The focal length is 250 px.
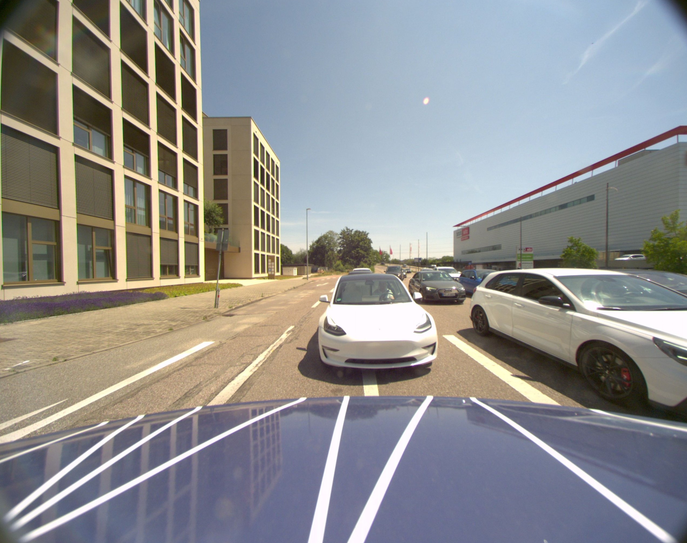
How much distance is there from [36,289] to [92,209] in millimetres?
4928

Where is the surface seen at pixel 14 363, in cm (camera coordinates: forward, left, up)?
(492, 647, -181)

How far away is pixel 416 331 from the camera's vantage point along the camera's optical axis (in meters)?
3.62

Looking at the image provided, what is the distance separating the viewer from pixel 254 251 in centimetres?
3591

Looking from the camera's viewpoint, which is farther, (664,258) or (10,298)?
(664,258)

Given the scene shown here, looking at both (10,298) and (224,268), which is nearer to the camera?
(10,298)

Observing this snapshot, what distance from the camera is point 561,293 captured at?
3481 mm

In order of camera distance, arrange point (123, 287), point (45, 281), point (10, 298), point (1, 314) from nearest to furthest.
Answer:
point (1, 314)
point (10, 298)
point (45, 281)
point (123, 287)

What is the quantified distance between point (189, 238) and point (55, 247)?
31.9ft

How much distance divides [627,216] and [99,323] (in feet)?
307

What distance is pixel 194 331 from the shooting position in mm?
7805

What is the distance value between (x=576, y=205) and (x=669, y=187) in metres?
22.3

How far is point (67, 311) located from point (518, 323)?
13356 mm

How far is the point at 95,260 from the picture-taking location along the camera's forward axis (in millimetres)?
13928

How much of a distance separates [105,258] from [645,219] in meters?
92.8

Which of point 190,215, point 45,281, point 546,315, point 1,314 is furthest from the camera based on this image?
point 190,215

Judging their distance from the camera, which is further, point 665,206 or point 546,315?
point 665,206

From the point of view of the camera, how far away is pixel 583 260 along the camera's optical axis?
35943 millimetres

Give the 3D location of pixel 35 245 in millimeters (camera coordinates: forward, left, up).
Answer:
(11252, 13819, 1160)

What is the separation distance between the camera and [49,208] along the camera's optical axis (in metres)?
11.8

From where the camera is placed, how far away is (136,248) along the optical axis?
16466 mm

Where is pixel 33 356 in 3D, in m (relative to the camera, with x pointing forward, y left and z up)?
(5.31, 6.58, -1.79)

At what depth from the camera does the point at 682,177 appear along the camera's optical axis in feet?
162
